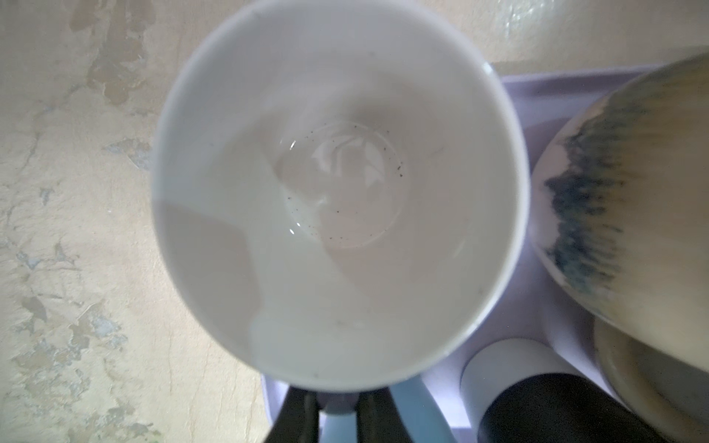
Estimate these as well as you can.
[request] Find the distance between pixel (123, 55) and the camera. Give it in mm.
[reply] 138 mm
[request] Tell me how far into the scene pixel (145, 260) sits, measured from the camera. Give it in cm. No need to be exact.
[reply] 16 cm
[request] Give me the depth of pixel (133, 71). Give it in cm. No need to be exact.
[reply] 14 cm
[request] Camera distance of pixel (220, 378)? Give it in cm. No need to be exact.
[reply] 18 cm
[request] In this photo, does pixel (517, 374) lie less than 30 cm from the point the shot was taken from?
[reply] yes
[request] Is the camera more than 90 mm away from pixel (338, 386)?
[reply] no
